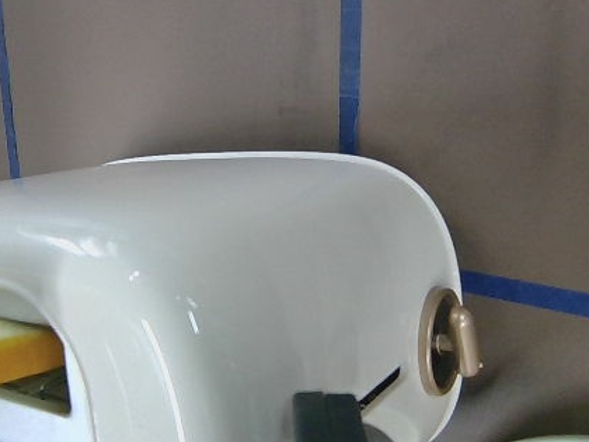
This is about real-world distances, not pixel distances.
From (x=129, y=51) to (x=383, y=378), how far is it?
0.762ft

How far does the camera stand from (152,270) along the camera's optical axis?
0.157 meters

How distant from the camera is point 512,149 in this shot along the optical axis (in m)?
0.259

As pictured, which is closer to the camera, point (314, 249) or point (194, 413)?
point (194, 413)

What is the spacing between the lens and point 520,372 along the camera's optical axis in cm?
28.0

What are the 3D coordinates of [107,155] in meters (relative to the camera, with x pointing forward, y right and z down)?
(0.377, -0.109, -0.039)

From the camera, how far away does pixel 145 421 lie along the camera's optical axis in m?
0.158

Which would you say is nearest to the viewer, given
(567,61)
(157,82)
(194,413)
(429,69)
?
(194,413)

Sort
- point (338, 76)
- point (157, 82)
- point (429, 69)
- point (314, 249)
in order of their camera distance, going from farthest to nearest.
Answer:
point (157, 82)
point (338, 76)
point (429, 69)
point (314, 249)

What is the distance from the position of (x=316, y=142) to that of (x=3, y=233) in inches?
6.19

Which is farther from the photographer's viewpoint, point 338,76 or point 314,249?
point 338,76

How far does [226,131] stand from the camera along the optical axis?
328mm

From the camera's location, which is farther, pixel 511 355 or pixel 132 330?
pixel 511 355

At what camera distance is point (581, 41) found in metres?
0.237

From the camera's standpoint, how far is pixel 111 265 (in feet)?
0.525

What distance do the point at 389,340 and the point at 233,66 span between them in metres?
0.167

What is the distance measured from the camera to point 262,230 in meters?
0.185

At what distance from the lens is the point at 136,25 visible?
0.342 metres

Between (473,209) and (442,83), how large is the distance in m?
0.054

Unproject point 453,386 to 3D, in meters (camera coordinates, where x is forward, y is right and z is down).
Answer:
(0.255, 0.061, 0.063)

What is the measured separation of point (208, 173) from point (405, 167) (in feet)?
0.313

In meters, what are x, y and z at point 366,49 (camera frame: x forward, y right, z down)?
(0.280, 0.031, -0.074)
